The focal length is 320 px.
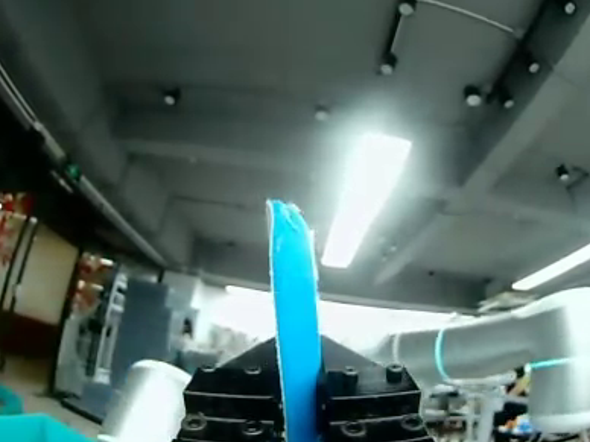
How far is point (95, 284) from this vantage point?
419.7 centimetres

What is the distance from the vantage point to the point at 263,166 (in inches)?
118.34

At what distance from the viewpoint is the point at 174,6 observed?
1.889 metres

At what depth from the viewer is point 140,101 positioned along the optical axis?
2.871 metres

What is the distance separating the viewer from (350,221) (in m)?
2.869

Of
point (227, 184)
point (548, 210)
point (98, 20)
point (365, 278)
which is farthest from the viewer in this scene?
point (365, 278)

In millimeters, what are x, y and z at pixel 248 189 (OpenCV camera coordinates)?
(-524, -361, 3612)

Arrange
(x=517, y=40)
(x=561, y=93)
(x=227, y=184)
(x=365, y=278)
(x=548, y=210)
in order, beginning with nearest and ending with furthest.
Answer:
1. (x=561, y=93)
2. (x=517, y=40)
3. (x=548, y=210)
4. (x=227, y=184)
5. (x=365, y=278)

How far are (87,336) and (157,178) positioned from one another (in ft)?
8.549

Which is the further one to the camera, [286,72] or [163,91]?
[163,91]

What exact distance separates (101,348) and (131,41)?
3.921 metres

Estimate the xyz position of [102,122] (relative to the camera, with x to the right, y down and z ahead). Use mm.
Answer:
(-1988, -1025, 2788)

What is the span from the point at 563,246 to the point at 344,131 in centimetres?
328.5

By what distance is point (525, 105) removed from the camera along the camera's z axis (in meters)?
1.569

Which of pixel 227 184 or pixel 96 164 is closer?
pixel 96 164

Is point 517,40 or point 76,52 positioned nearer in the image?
point 517,40

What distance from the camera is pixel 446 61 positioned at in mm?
1895

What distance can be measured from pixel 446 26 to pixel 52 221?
5.025 metres

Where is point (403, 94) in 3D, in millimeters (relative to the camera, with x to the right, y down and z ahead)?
(840, -984, 2269)

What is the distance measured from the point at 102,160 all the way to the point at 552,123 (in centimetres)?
428.9

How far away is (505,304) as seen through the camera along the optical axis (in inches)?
172.36

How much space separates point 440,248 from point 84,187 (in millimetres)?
4541

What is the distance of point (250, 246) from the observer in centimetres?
489.4
